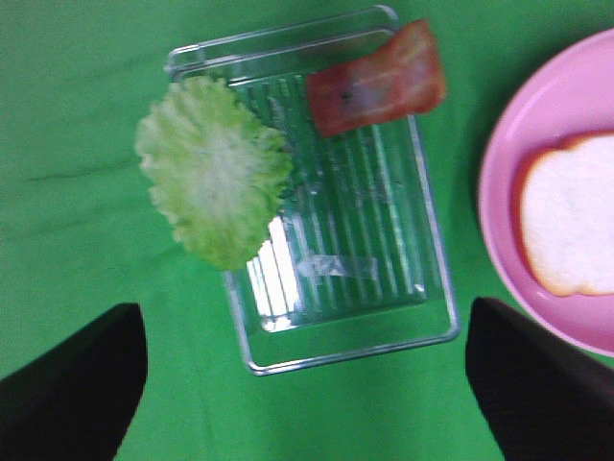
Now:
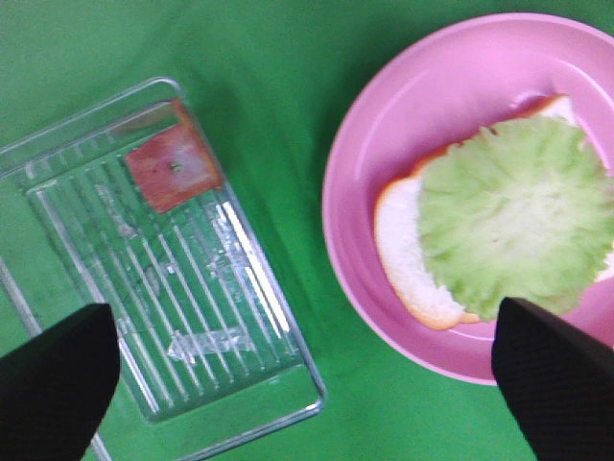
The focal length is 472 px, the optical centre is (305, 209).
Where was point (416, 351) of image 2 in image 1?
[534, 308]
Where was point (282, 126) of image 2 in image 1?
[453, 82]
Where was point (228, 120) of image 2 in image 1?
hidden
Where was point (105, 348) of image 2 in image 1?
on the gripper
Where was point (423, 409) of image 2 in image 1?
hidden
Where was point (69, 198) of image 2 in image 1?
[244, 105]
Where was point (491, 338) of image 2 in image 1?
[594, 314]
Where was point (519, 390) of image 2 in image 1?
on the gripper
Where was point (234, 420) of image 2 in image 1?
[339, 342]
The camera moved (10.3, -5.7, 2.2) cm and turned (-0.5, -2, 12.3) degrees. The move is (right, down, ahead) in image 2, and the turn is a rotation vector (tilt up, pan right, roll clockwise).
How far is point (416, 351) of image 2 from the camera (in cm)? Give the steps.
In image 1: (534, 308)
Lens distortion: small
Corrected for the turn = (534, 308) rotated by (0.5, 2, -12.3) degrees = (570, 252)
Parallax in x = 570 - 416 = 154 px
Pixels from centre = 570 - 305 = 265 px
Depth = (focal length * move right - pixels from centre * move ahead) / parallax = (472 * 10.3 - 265 * 2.2) / 154 = (4861.6 - 583) / 154 = 4278.6 / 154 = 27.8 cm
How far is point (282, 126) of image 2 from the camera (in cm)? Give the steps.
In image 1: (453, 82)
Lens distortion: small
Corrected for the turn = (453, 82) rotated by (0.5, 2, -12.3) degrees = (440, 45)
Parallax in x = 440 - 282 = 158 px
Pixels from centre = 440 - 305 = 135 px
Depth = (focal length * move right - pixels from centre * move ahead) / parallax = (472 * 10.3 - 135 * 2.2) / 158 = (4861.6 - 297) / 158 = 4564.6 / 158 = 28.9 cm
